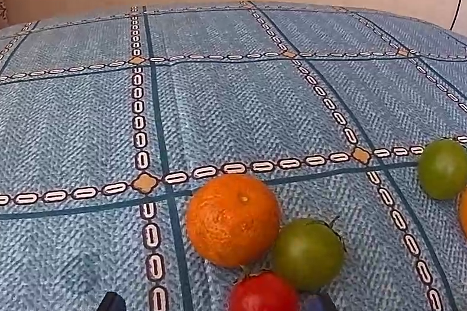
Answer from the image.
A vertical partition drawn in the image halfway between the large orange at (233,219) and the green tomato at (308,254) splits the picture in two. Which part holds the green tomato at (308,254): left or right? Right.
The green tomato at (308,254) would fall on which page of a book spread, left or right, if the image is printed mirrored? Left.
